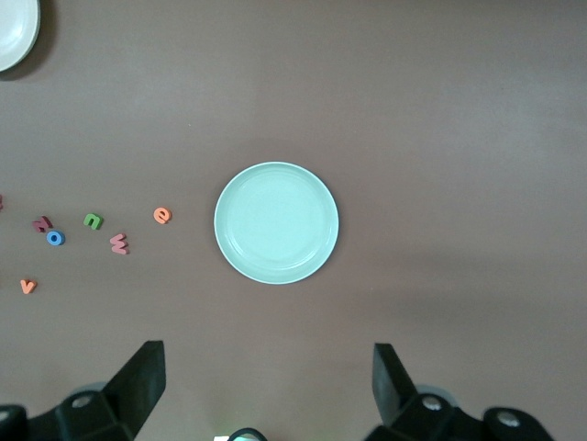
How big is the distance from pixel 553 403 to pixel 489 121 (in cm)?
51.7

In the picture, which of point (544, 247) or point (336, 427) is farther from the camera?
point (336, 427)

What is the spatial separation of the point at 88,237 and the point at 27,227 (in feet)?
0.351

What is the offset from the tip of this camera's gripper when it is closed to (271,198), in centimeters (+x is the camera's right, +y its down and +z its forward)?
(-2.9, -9.7, 41.5)

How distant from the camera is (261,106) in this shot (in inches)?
21.93

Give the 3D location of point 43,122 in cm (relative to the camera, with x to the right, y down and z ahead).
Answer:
(-41.1, -16.2, 57.3)

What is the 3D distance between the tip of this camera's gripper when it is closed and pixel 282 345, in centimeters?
49.6

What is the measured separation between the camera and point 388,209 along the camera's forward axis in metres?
0.581

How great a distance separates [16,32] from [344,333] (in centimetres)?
71.1

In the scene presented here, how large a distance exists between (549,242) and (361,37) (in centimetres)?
45.0

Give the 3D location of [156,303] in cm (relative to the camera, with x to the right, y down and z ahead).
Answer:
(-24.7, 14.4, 62.6)

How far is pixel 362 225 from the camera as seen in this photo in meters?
0.587

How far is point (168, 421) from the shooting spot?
67.0 centimetres

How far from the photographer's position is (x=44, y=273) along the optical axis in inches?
24.50

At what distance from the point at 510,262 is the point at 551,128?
221 millimetres

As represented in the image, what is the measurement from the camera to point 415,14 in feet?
1.722

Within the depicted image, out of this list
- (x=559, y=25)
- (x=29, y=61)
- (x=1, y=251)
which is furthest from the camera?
(x=1, y=251)

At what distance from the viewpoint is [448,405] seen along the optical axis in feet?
0.337

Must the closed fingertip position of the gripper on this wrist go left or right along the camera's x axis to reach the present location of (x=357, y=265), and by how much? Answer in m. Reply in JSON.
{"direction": "right", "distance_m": 0.115}

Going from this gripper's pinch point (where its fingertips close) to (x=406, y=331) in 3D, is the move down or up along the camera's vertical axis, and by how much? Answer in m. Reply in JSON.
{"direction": "down", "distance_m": 0.131}

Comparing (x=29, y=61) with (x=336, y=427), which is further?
(x=336, y=427)

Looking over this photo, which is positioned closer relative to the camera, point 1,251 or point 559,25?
point 559,25

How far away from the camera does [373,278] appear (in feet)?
1.980

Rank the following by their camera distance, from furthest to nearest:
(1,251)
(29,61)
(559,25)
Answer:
(1,251), (29,61), (559,25)

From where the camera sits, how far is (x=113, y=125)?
1.871ft

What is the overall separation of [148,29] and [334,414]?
727 millimetres

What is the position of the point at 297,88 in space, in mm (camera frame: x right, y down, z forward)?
(3, -207, 550)
